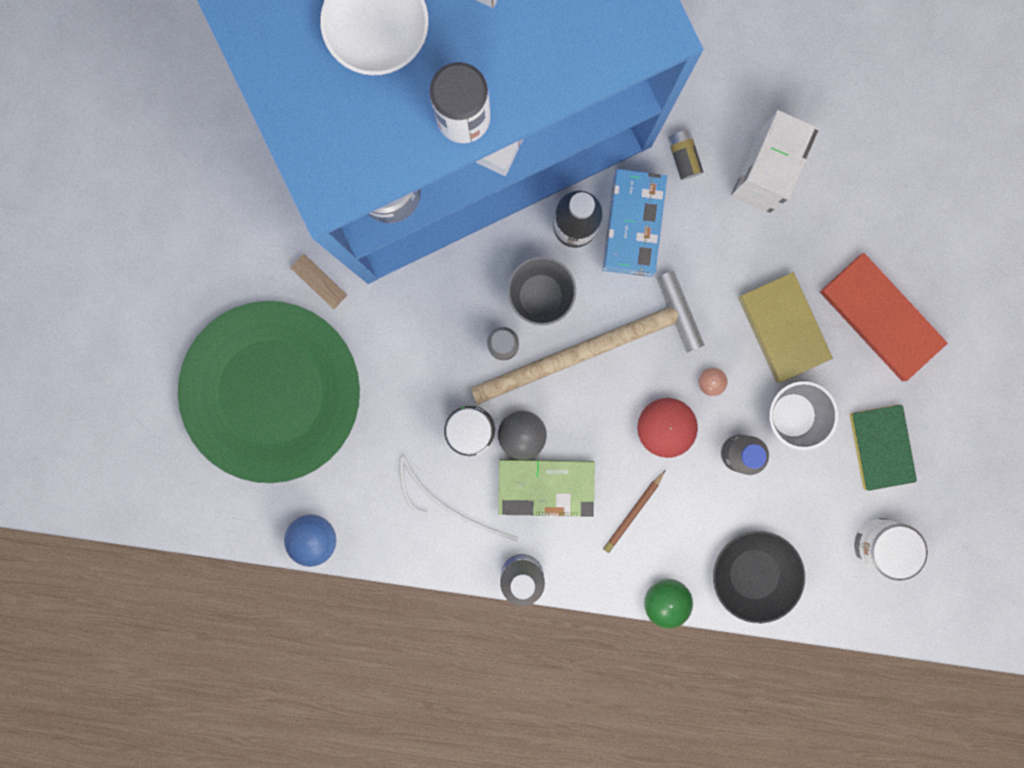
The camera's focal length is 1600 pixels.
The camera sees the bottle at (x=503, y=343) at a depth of 2.06 m.
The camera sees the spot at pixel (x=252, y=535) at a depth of 2.17 m.
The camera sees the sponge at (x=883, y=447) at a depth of 2.15 m.
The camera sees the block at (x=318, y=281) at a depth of 2.16 m.
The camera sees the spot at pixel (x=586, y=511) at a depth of 2.14 m.
